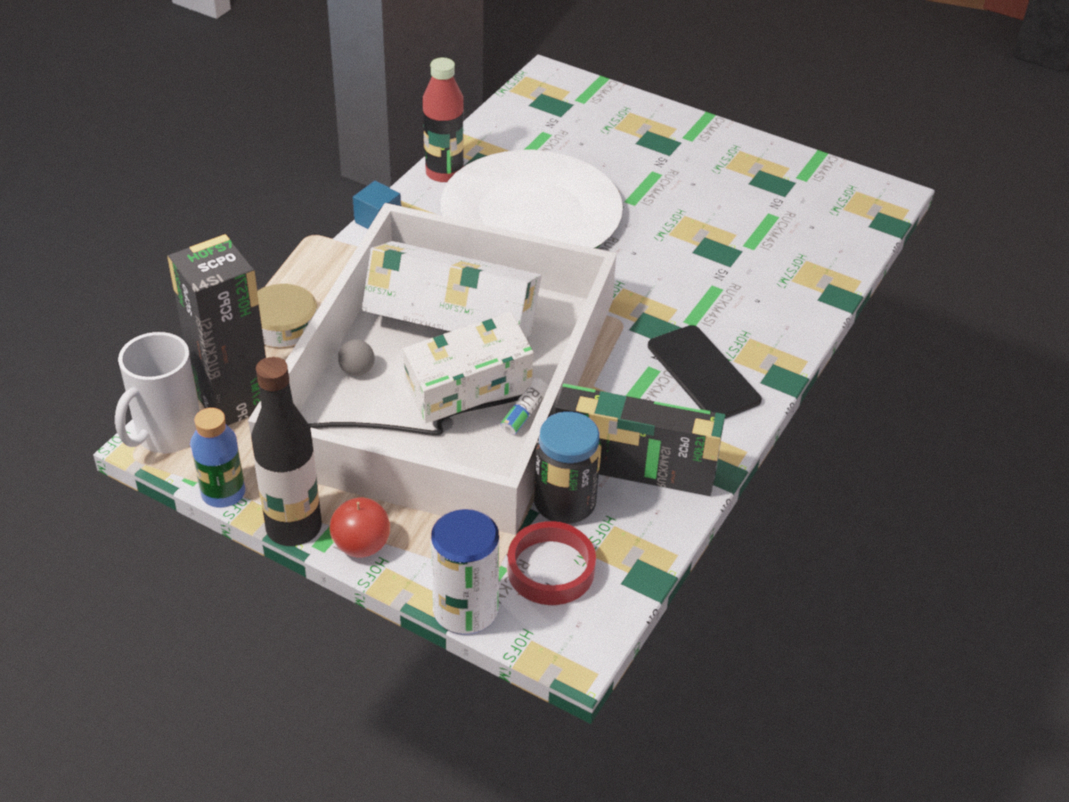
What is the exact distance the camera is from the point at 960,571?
8.317ft

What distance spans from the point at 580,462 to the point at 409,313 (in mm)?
342

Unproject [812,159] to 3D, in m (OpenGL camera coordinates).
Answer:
(0.390, 0.339, -2.056)

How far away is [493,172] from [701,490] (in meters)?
0.615

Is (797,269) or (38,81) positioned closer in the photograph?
(797,269)

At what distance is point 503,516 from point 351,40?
5.684ft

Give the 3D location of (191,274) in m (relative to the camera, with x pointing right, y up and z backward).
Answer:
(-0.357, 0.132, -1.529)

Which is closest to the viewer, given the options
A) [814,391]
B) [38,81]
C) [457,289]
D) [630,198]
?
[457,289]

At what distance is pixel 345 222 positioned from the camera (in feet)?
10.401

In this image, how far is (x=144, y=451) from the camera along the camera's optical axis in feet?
5.343

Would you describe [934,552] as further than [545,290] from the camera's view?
Yes

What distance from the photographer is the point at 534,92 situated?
7.069 ft

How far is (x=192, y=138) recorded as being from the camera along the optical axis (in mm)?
3372

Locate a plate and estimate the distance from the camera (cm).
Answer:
(535, 196), 197.0 cm

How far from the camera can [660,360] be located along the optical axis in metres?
1.748

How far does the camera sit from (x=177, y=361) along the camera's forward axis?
161.9 cm

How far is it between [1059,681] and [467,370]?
4.286ft

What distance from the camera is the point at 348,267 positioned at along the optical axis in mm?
1745
